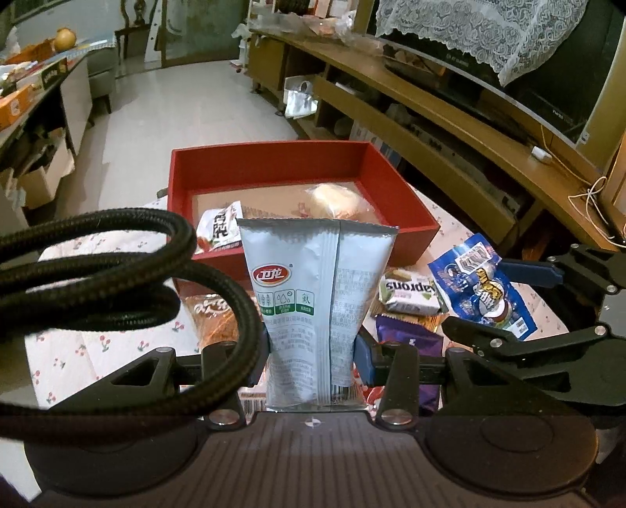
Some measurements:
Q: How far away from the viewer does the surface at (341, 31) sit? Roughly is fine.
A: 0.80 metres
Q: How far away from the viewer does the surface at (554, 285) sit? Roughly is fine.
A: 0.15 metres
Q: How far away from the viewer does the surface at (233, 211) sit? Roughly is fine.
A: 0.33 metres
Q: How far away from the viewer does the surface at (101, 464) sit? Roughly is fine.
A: 0.04 metres
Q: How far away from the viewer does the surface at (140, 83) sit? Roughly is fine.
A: 1.44 metres
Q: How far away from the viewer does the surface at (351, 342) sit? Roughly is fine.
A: 0.12 metres
